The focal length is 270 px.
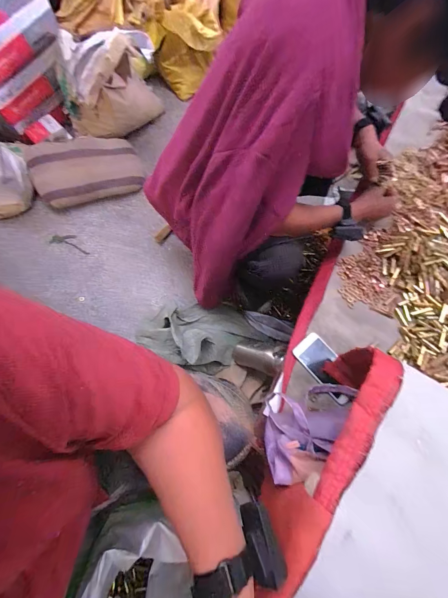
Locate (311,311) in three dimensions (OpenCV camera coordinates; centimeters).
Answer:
(19.6, 2.8, 61.0)

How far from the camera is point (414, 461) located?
34.4 cm

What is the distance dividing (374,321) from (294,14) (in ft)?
1.900

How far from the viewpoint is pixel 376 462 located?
341mm

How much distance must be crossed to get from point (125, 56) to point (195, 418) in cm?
128.4

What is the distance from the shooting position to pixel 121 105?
1.120 metres

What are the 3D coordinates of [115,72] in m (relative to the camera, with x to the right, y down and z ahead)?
(-0.404, -0.845, 1.024)

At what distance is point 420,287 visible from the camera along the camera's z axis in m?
0.641

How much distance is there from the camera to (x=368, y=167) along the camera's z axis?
706 millimetres

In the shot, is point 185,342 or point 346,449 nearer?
point 346,449

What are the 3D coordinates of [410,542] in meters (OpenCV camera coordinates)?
(0.213, 0.277, 0.312)

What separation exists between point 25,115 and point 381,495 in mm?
1565

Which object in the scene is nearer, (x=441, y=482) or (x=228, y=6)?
(x=441, y=482)

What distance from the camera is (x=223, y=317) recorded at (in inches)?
37.99

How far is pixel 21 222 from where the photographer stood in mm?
1124

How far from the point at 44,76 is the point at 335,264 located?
1.279 m

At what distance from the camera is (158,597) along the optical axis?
530 mm

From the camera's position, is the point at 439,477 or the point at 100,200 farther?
the point at 100,200

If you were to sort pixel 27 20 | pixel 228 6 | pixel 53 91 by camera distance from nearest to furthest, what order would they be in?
pixel 27 20 < pixel 53 91 < pixel 228 6

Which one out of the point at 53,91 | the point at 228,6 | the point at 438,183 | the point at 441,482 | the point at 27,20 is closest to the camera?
the point at 441,482

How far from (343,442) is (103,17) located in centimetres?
161.1

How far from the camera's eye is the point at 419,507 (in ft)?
1.064

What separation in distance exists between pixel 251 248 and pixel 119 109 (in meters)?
0.884
